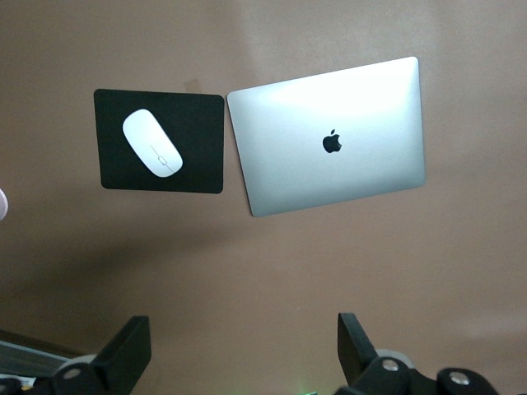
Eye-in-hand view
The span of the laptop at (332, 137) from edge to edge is 21.1 cm.
